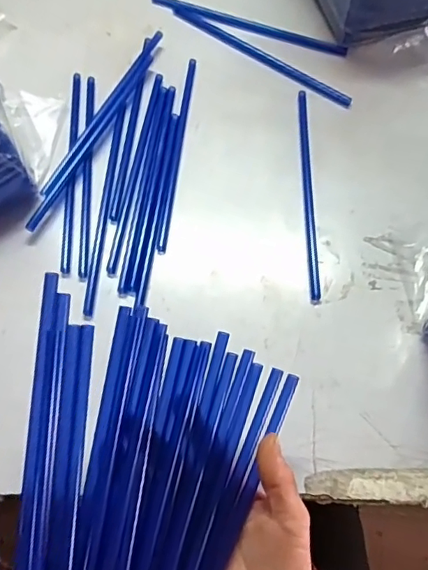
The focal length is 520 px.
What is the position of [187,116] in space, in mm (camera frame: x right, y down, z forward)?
(-28, -179, 560)

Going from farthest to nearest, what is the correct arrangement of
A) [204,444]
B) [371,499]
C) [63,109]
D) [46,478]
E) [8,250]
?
[63,109] > [8,250] > [371,499] > [204,444] > [46,478]

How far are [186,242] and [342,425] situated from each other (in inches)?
8.47

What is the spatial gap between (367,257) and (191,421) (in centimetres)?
24.1

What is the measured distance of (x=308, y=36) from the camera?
630mm

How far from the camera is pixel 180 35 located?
61.6 cm

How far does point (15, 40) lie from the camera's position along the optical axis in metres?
0.605

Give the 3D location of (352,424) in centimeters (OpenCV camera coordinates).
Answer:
(10.9, 11.0, 40.7)

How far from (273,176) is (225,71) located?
14.9 cm

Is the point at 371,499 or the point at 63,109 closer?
the point at 371,499

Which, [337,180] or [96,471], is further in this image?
[337,180]

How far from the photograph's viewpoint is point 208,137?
552mm

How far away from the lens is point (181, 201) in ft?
1.687

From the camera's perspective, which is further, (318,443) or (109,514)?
(318,443)

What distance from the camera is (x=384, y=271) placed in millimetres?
474

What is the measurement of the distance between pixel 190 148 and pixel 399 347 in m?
0.287

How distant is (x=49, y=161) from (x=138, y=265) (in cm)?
15.7

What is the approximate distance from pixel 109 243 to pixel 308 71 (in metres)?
0.308

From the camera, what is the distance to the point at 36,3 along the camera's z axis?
635 mm

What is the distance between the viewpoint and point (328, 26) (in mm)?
618

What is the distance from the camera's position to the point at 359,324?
44.9 cm

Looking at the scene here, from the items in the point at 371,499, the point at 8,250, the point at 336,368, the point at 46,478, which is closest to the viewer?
the point at 46,478

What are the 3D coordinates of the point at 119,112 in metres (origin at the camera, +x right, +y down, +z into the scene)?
(-0.099, -0.181, 0.554)
